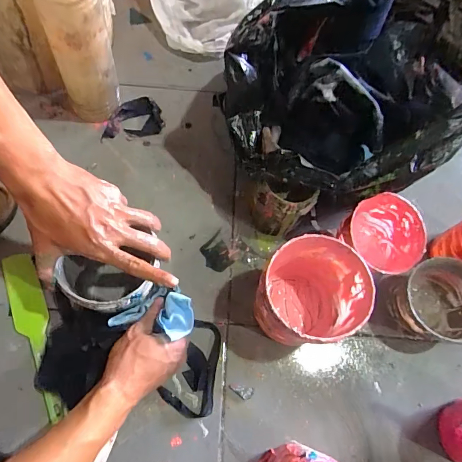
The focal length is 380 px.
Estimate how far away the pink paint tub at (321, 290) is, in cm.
49.1
